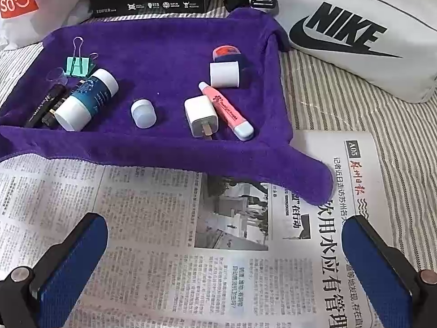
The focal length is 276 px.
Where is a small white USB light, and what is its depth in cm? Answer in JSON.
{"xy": [144, 113], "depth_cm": 26.2}
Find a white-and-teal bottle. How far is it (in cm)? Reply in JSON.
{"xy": [86, 99], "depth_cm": 26.0}
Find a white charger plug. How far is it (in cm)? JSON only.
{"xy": [201, 115], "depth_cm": 25.0}
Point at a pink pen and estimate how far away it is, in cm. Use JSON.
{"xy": [225, 110], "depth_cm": 27.3}
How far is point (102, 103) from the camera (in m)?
0.279
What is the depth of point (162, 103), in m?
0.295
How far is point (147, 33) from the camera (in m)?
0.353
